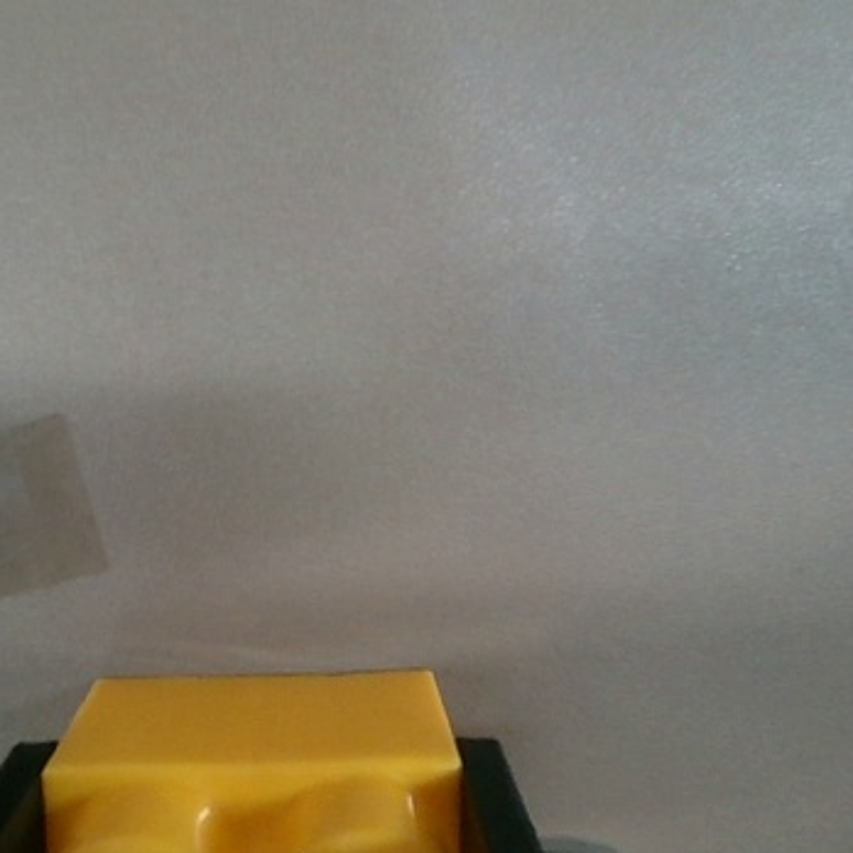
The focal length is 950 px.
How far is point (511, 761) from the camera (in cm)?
17.7
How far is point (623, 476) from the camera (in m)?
0.17
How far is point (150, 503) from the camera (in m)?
0.17
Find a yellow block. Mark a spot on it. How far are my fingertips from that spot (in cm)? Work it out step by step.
Where the fingertips would meet: at (259, 781), depth ≈ 16.4 cm
Yellow block: at (238, 817), depth ≈ 13.8 cm
Forward = object depth - fingertip depth = 13.8 - 16.4 = -2.6 cm
Right of the fingertips ≈ -0.1 cm
Down from the fingertips ≈ -0.5 cm
Straight-line distance = √(forward² + right² + down²) = √((-2.6)² + (-0.1)² + (-0.5)²) = 2.6 cm
